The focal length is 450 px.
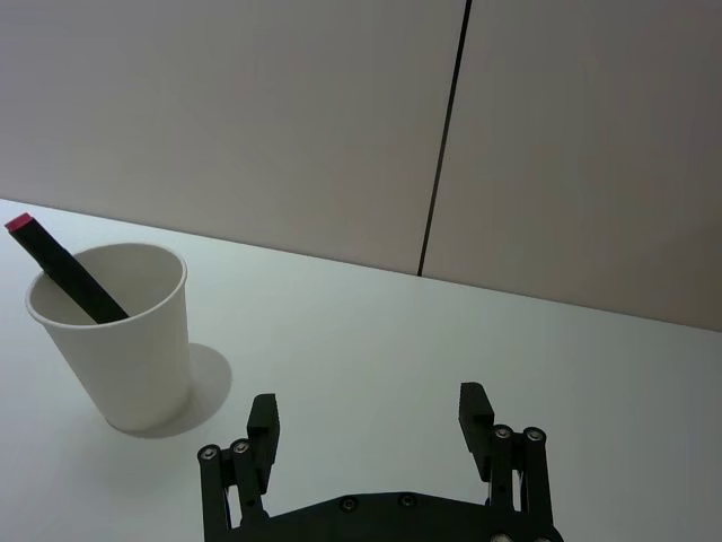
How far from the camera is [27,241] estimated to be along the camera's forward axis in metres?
0.260

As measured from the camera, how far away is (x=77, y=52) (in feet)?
1.407

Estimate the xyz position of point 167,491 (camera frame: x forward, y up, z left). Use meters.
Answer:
(0.287, -0.143, 0.124)

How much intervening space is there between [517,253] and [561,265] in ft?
0.148

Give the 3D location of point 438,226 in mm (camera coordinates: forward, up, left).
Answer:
(453, 46, -81)

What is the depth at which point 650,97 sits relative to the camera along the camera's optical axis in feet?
1.121

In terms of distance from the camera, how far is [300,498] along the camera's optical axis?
290 millimetres

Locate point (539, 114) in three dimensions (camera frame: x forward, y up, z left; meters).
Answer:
(0.369, 0.131, -0.151)

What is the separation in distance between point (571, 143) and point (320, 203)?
0.797ft

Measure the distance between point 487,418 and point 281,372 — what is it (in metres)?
0.245

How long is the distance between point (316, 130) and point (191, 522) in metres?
0.333

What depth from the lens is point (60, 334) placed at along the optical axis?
0.811ft

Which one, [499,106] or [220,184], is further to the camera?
[220,184]

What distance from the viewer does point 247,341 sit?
0.397 m

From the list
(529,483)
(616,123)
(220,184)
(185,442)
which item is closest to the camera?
(529,483)

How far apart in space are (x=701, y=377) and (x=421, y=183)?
0.311m

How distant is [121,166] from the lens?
1.632ft

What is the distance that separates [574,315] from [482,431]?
35.1 cm

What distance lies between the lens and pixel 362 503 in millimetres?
114

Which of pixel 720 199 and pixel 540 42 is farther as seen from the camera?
pixel 720 199

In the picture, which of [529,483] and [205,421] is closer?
[529,483]

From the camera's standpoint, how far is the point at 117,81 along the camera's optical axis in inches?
17.27

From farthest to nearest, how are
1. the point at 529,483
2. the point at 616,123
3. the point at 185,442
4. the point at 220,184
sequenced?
the point at 220,184, the point at 616,123, the point at 185,442, the point at 529,483
